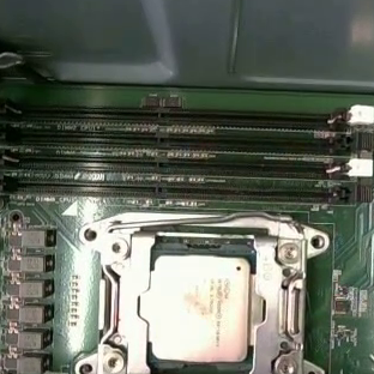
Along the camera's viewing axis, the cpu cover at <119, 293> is 19.2 cm out.
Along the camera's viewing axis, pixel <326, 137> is 19.4 cm out.
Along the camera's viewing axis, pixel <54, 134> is 20.2 cm out.
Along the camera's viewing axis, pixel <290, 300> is 18.6 cm out.
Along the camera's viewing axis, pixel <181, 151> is 20.0 cm out.
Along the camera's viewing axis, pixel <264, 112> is 19.7 cm out.
